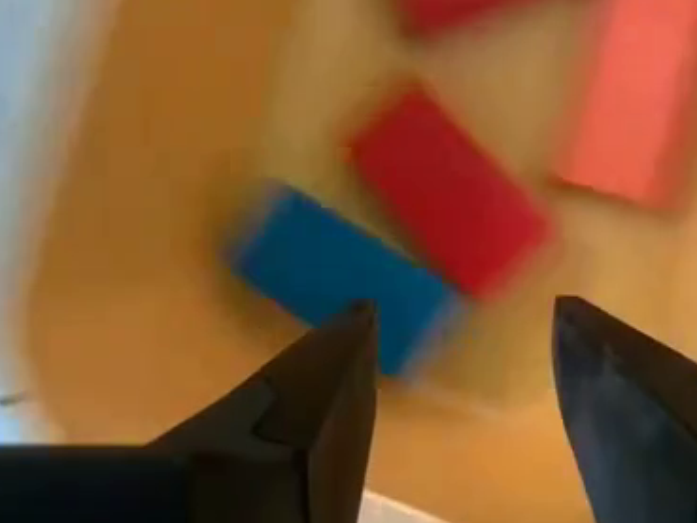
Question: A point one quarter of the way from the salmon block at [645, 84] toward the blue block at [346, 276] lies on which side of the salmon block at [645, 84], right or left?
Answer: left

Question: To keep a tool well away from the salmon block at [645, 84], on which side of the blue block at [346, 276] should it wait, right or left in the image?
Answer: left

